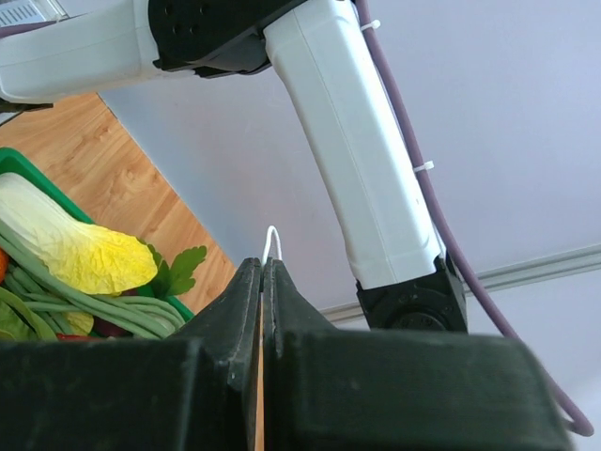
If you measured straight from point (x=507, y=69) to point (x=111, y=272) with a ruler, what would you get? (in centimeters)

It comes to 61.9 cm.

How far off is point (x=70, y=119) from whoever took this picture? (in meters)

I'd say 0.582 m.

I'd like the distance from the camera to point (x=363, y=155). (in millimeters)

252 mm.

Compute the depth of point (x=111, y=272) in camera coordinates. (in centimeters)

43.8 cm or so.

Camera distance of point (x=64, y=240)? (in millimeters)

Somewhere near 425 mm.

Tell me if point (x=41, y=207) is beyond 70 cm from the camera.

No.

